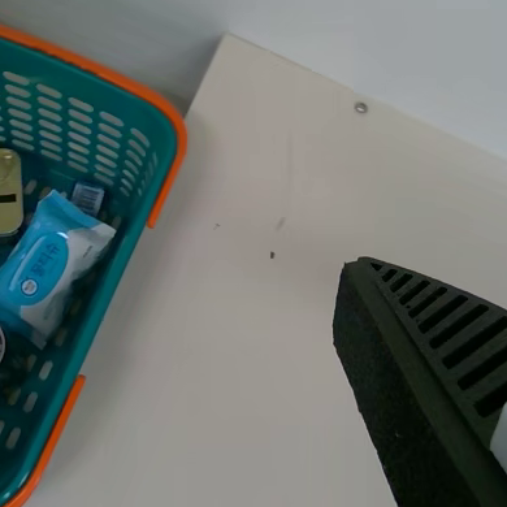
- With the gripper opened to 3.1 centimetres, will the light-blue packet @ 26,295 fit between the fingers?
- No
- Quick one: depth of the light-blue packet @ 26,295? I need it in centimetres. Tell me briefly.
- 50.5 centimetres from the camera.
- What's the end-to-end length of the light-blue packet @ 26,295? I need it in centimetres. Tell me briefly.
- close to 14.3 centimetres
